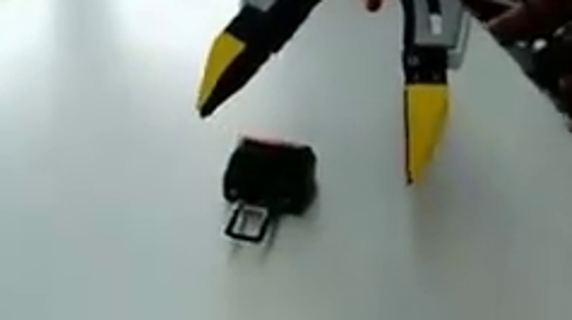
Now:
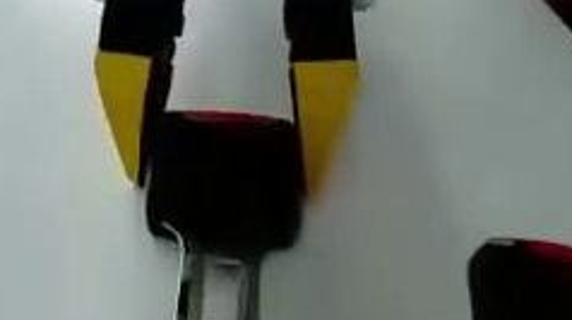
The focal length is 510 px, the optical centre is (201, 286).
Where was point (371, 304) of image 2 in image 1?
out of view
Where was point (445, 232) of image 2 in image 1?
out of view
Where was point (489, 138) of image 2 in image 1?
[470, 265]
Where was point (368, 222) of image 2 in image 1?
out of view
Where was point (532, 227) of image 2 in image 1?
out of view
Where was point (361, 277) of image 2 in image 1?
out of view
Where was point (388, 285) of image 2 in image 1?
out of view
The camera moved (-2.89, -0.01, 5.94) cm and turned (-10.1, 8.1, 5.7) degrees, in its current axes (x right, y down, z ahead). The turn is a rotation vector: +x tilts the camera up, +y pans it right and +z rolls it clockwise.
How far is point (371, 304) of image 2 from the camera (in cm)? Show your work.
Match in image 1: out of view, so can't triangulate
Depth by eye: about 16.4 cm
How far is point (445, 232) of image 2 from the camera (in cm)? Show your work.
Match in image 1: out of view, so can't triangulate
Depth by eye: about 18.0 cm
